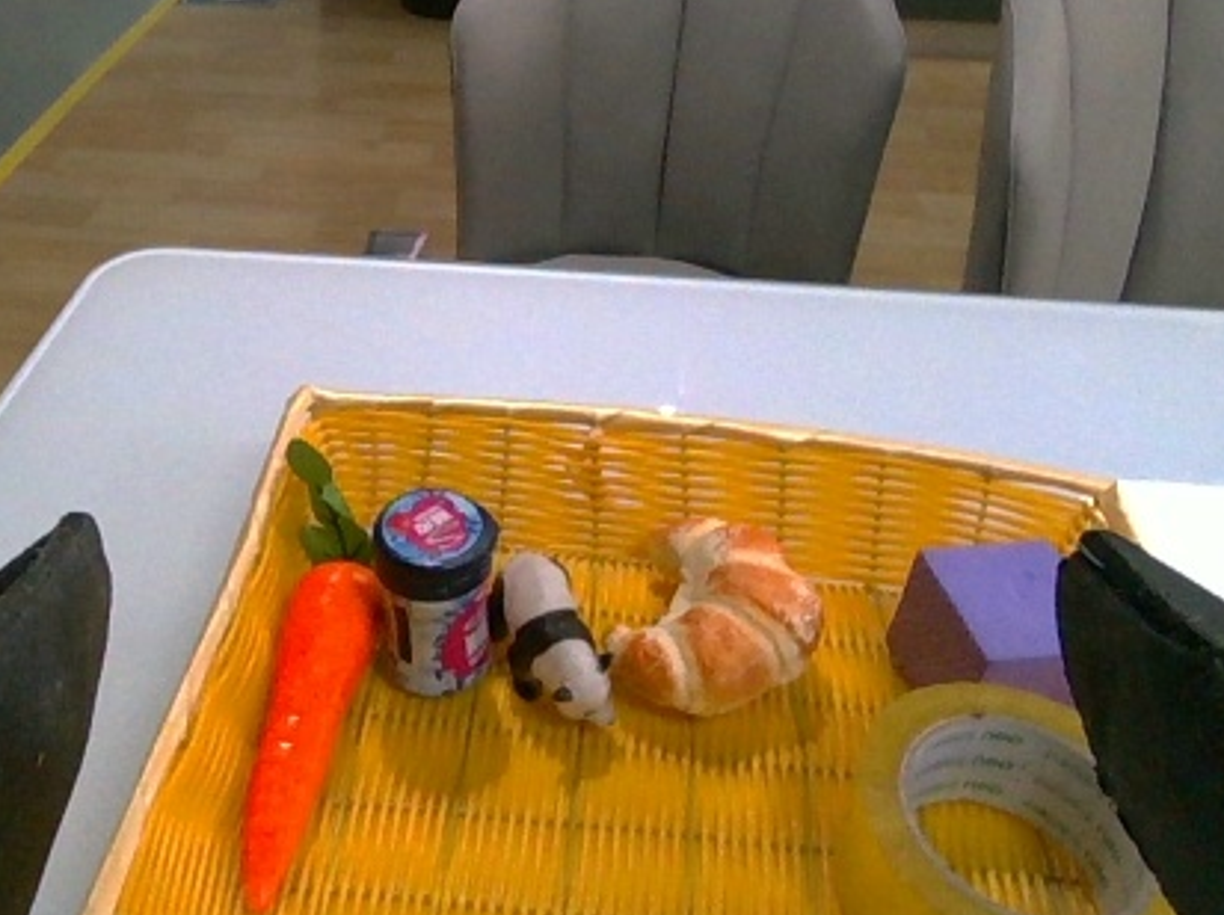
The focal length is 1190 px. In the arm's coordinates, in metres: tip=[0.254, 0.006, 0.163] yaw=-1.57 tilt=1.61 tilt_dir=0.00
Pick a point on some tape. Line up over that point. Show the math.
Tape: at (1000, 848)
Where the gripper would land: below the image
Gap right in the image ~ 0.203 m
Gap up in the image ~ 0.215 m
Image right, in the arm's axes = (cos(yaw), sin(yaw)) = (cos(-1.57), sin(-1.57)) = (0.001, -1.000)
Image up, in the arm's axes = (-sin(yaw), cos(yaw)) = (1.000, 0.001)
Move = gap right * image right + gap up * image up = 0.203 * (0.001, -1.000) + 0.215 * (1.000, 0.001) = (0.215, -0.203) m
New position = tip + move = (0.254, 0.006) + (0.215, -0.203) = (0.469, -0.197) m
Length of the move = sqrt(0.215**2 + (-0.203)**2) = 0.296 m
Already lined up (within 0.02 m)? 0.296 >= 0.02, so no
